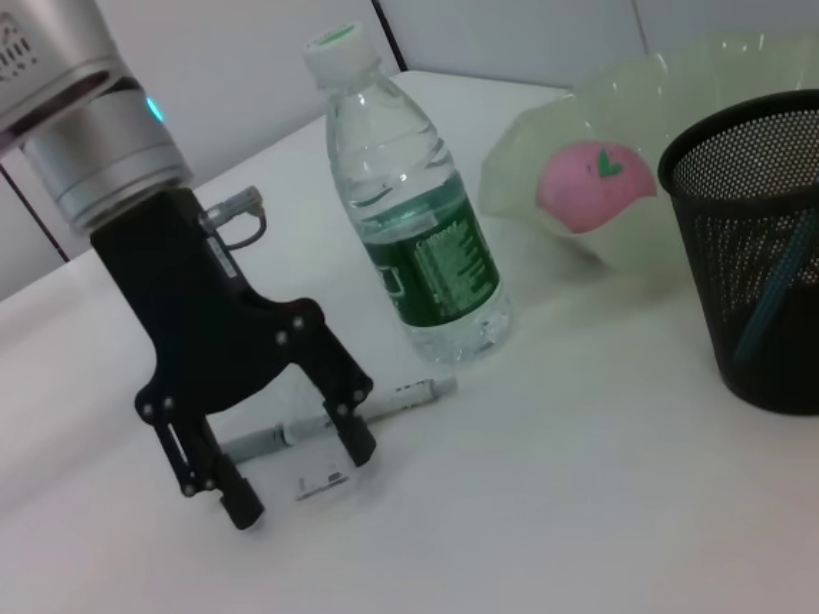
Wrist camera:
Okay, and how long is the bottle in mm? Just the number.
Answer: 179
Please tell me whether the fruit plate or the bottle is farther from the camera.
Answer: fruit plate
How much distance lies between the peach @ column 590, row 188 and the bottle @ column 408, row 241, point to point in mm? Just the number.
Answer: 112
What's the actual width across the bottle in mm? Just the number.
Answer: 58
